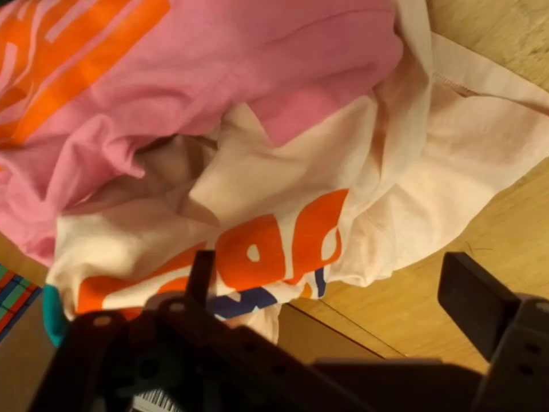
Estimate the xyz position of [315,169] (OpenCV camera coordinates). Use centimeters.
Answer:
(2.0, -1.8, 21.3)

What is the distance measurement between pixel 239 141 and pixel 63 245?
96 millimetres

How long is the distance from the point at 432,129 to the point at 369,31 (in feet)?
0.28

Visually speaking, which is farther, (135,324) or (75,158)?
(75,158)

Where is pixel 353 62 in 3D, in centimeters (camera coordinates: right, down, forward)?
(3.5, -6.3, 18.8)

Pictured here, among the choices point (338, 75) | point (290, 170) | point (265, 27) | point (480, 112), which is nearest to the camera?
point (265, 27)

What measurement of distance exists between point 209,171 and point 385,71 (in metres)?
0.10

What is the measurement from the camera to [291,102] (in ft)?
0.65

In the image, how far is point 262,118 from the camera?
20.2cm

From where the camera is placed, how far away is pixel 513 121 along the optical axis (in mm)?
235

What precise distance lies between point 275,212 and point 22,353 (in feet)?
0.56

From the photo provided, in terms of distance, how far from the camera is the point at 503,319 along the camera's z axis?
0.13 metres

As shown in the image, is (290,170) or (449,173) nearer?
(290,170)

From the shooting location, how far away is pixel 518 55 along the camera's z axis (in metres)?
0.22

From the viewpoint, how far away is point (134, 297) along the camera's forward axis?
0.17 m

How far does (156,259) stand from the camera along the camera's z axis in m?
0.18

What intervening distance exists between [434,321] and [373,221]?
14.5cm

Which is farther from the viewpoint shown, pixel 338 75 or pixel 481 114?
pixel 481 114

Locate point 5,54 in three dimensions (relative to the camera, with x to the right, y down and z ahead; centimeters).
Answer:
(-12.7, -7.2, 19.2)

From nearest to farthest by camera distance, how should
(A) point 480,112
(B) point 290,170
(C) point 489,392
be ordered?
(C) point 489,392 → (B) point 290,170 → (A) point 480,112

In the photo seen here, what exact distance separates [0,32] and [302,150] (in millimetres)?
154

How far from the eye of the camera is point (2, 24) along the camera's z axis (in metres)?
0.19

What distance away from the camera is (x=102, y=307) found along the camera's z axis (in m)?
0.17
